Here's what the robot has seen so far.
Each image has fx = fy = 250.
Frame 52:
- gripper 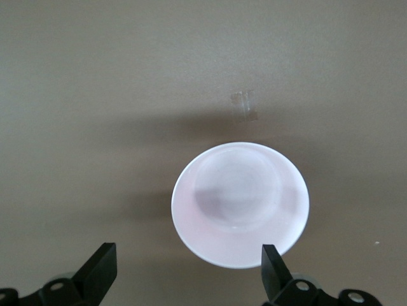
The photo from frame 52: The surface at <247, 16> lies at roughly 221 millimeters from the camera.
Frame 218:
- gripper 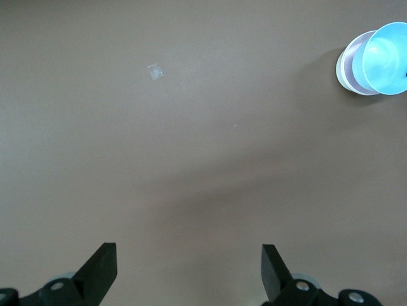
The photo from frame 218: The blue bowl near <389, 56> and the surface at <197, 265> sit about 626 millimeters from each other.
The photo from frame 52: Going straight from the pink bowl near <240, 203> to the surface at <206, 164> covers 56 millimeters.
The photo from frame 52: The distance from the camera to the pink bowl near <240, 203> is 262 millimeters.
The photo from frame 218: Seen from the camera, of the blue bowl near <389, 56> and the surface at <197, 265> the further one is the surface at <197, 265>.
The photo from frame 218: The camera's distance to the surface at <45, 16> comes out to 508 millimeters.
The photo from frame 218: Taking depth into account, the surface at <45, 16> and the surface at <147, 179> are 402 millimeters apart.
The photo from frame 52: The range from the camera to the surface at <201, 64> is 232 millimeters.
